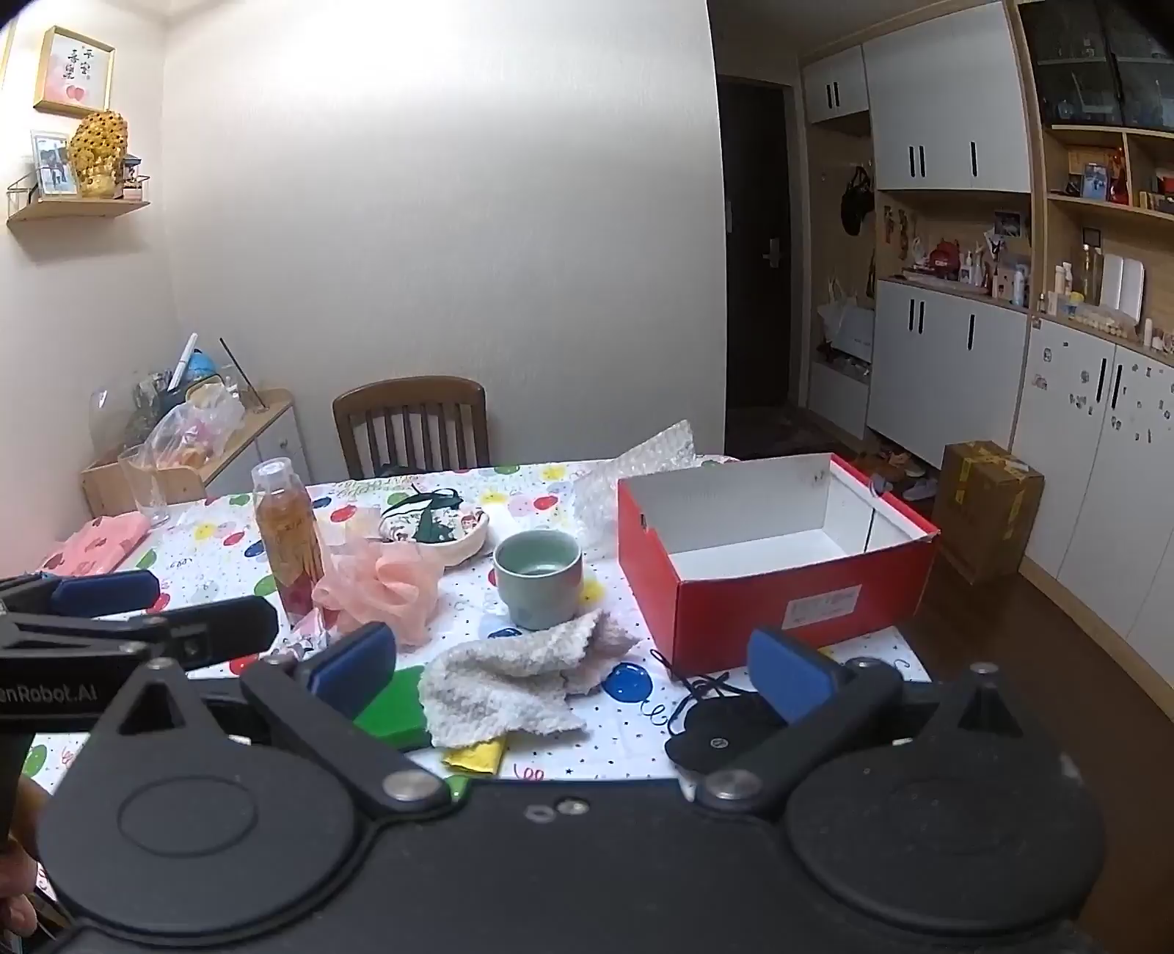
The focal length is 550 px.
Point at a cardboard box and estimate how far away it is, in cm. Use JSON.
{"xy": [988, 494], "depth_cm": 148.1}
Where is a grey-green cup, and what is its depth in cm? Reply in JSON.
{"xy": [540, 551], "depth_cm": 56.5}
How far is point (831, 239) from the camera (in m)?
2.735
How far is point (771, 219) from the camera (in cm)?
280.8
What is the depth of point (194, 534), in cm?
74.4
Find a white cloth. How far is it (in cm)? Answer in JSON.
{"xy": [483, 690], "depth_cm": 40.1}
